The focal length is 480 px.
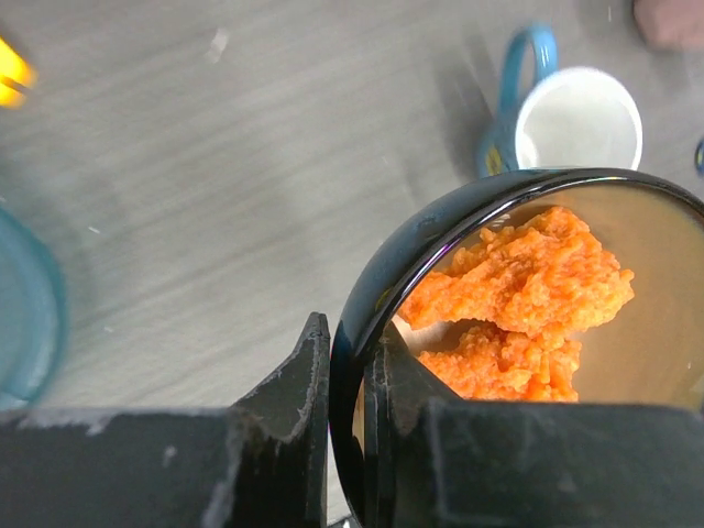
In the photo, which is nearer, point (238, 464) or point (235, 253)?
point (238, 464)

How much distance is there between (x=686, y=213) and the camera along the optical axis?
0.396 feet

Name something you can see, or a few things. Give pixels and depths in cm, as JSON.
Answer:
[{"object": "bowl", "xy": [670, 362], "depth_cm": 15.1}]

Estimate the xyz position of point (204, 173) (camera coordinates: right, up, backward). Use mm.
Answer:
(-108, 67, -352)

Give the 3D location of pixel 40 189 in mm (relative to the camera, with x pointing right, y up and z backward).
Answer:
(-220, 53, -340)

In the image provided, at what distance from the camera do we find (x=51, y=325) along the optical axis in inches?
10.59

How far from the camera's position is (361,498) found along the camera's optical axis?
4.35 inches

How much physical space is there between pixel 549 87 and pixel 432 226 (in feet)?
0.670

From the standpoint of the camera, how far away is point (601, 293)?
138mm

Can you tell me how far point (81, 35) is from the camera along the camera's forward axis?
335mm

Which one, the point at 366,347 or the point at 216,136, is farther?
the point at 216,136

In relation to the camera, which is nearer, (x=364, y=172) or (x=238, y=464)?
(x=238, y=464)

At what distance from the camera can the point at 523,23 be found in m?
0.369

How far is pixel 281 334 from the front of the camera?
1.208ft

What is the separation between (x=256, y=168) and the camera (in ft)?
1.167

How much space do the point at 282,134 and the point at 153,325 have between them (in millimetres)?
171

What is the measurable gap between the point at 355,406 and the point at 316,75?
301mm

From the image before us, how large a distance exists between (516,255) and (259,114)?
0.263 metres
